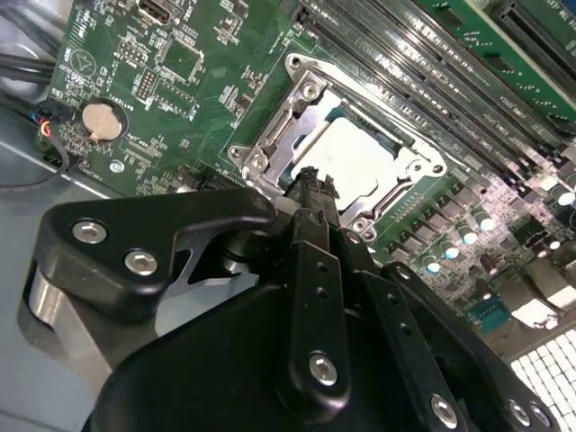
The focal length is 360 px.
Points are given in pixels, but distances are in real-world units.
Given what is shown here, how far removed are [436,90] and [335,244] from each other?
0.10 m

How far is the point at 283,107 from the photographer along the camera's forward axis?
0.571 ft

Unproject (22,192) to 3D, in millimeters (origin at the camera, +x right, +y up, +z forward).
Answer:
(-132, 11, 178)

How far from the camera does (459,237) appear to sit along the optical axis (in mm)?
216

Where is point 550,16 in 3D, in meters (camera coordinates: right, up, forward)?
(0.113, 0.084, 0.151)

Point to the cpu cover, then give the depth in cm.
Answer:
(310, 90), 16.8 cm

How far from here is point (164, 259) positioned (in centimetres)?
7.4

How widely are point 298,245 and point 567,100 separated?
12.7 centimetres

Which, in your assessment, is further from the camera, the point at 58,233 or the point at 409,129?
the point at 409,129

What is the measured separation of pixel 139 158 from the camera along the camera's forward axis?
19.9cm

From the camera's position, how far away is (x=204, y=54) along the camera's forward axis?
0.548 feet

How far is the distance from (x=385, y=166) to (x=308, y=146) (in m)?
0.04

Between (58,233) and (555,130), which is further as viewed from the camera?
(555,130)

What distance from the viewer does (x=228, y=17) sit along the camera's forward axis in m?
0.16

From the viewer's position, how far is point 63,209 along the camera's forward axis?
2.83 inches

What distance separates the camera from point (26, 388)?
12.5 cm

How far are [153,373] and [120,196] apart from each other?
0.18 meters

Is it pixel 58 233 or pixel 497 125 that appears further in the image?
pixel 497 125
